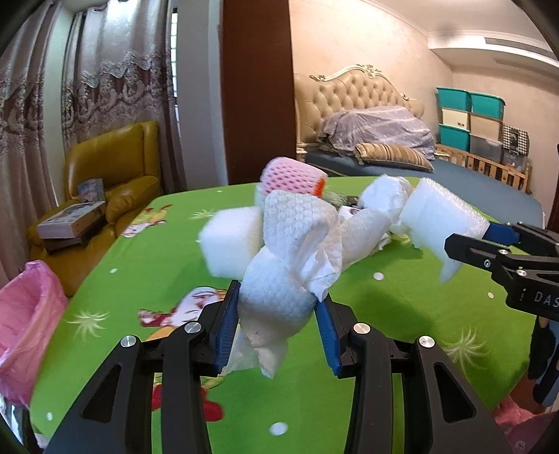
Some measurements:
[request] What is the distance between the crumpled paper towel at (x=288, y=261) and the table at (x=402, y=311), measured point to point?
[reply] Close to 0.15 m.
[request] What is the distance between pixel (x=295, y=126) and pixel (x=279, y=388), measured point to point?
[reply] Close to 0.84 m.
[request] What is the distance between pixel (x=254, y=103) and pixel (x=212, y=392), measured point to point?
[reply] Close to 0.82 m.
[request] What is the distance between pixel (x=308, y=97) and pixel (x=218, y=366), measured point to point?
[reply] Close to 2.12 m.
[request] Pixel (x=218, y=366) — depth?
[reply] Roughly 0.06 m.
